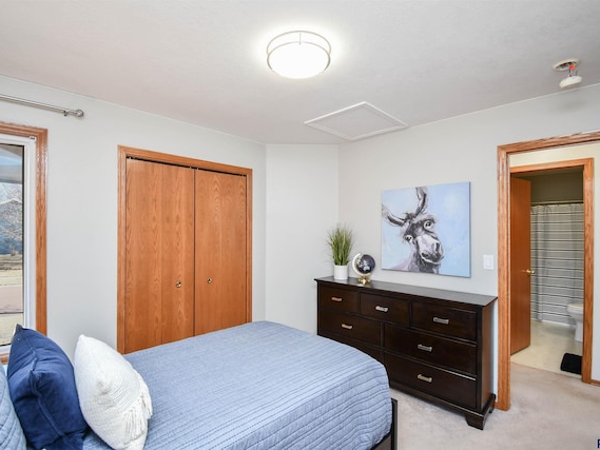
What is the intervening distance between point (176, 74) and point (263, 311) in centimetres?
260

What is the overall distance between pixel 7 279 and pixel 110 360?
5.32 ft

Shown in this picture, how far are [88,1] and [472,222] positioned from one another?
3049 millimetres

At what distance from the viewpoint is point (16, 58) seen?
188cm

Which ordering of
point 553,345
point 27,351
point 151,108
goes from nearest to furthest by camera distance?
point 27,351, point 151,108, point 553,345

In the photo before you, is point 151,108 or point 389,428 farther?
point 151,108

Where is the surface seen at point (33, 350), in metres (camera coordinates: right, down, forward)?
(-1.05, 0.49, 1.23)

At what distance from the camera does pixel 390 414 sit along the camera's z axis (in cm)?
193

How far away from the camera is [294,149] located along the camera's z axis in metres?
3.82

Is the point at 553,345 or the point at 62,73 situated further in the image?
the point at 553,345

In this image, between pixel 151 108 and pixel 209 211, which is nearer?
pixel 151 108

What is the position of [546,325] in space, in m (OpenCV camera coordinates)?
(3.69, 1.50, 4.92)

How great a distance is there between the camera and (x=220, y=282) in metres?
3.36

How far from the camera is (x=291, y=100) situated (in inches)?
100

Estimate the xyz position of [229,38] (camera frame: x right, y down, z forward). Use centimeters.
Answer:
(-38, -100, 171)

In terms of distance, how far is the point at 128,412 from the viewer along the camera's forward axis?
1.12 m

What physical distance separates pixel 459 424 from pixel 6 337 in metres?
3.37

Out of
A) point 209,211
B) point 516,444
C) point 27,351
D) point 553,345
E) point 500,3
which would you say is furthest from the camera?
point 553,345

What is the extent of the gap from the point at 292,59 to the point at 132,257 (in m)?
2.06

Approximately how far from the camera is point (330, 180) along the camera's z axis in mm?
3905

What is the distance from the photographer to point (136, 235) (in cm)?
273

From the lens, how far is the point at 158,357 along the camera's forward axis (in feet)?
6.27

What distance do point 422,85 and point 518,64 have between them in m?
0.56
